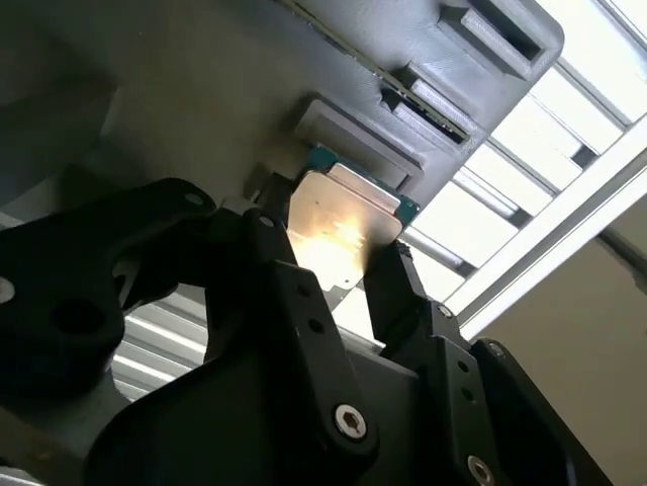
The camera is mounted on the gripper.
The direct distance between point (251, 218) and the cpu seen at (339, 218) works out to 4.4 cm.
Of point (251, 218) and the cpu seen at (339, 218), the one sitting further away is the cpu seen at (339, 218).
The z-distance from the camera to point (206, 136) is 17.7 cm.
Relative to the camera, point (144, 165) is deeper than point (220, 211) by 6.8 cm.
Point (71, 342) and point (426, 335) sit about 8.3 cm from each other.
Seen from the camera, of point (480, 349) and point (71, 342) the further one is point (480, 349).
